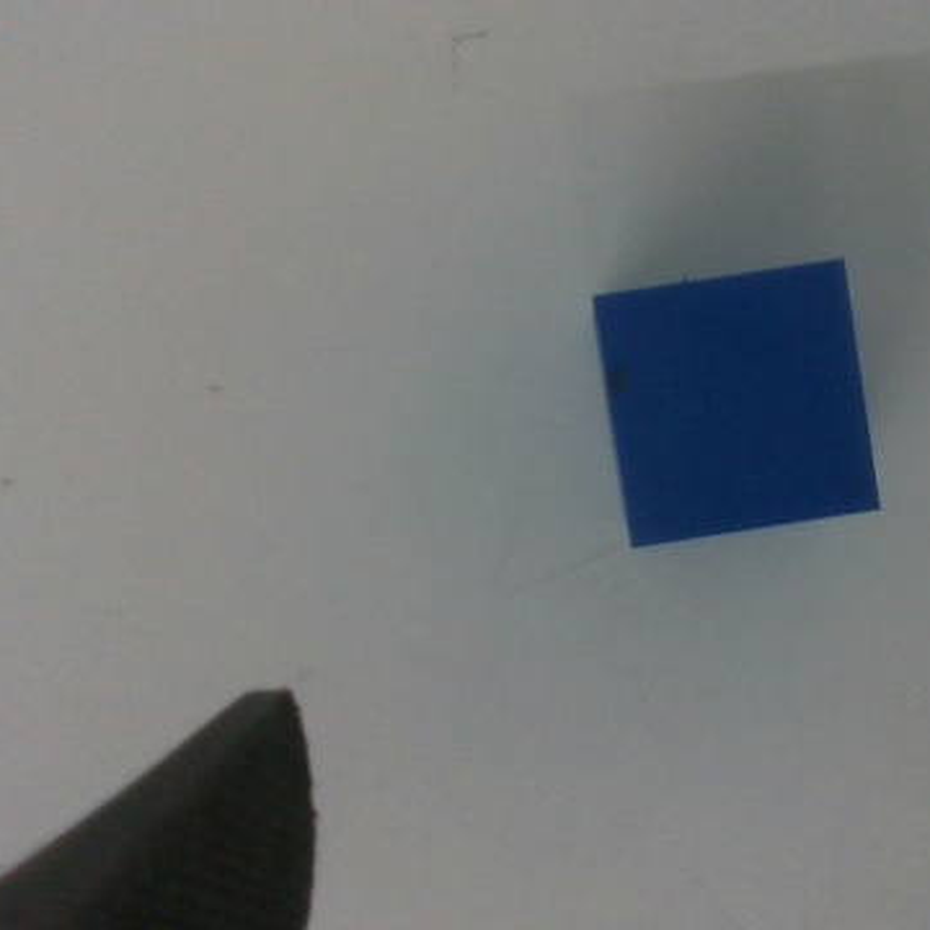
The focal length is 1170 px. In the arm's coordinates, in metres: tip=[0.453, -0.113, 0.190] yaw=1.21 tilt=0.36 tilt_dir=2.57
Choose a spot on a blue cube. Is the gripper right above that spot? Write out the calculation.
Blue cube: at (732, 373)
Going straight down, the gripper lands at: (608, 591)
Error right in the image ≈ 0.024 m
Error up in the image ≈ 0.047 m
Image right, in the arm's axes = (cos(yaw), sin(yaw)) = (cos(1.21), sin(1.21)) = (0.353, 0.936)
Image up, in the arm's axes = (-sin(yaw), cos(yaw)) = (-0.936, 0.353)
Move = error right × image right + error up × image up = 0.024 × (0.353, 0.936) + 0.047 × (-0.936, 0.353) = (-0.036, 0.039) m
New position = tip + move = (0.453, -0.113) + (-0.036, 0.039) = (0.417, -0.074) m
Distance to move = √((-0.036)² + 0.039²) = 0.053 m
Lined up (within 0.02 m)? 0.053 ≥ 0.02, so no
